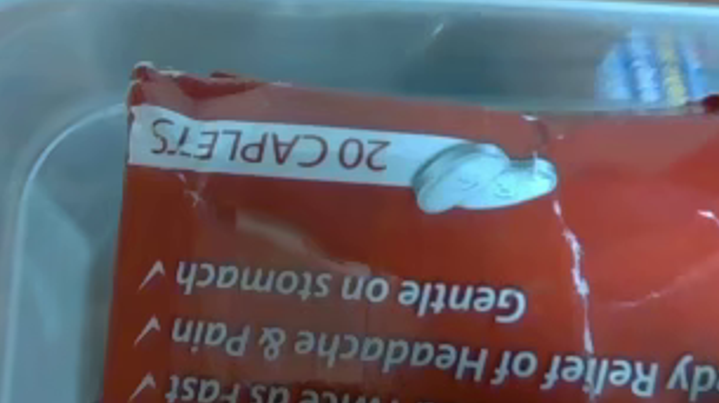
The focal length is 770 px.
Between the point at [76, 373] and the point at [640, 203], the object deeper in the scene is the point at [76, 373].
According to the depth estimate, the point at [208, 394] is 2.7 inches from the camera.
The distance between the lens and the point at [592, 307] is 2.5 inches.
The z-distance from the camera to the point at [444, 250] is 2.6 inches.
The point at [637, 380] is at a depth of 2.5 inches.
